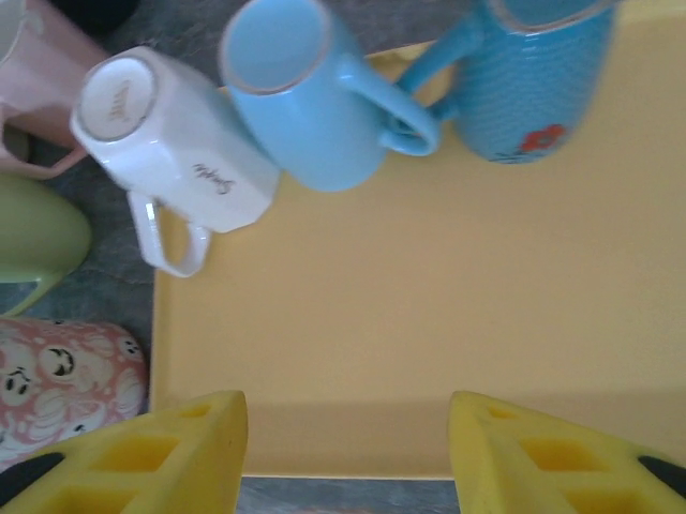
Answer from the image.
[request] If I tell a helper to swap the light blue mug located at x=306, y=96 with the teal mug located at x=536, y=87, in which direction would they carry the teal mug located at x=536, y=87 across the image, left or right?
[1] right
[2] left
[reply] 2
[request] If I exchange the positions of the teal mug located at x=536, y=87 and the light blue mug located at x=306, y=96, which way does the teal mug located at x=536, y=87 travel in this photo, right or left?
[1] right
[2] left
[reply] 2
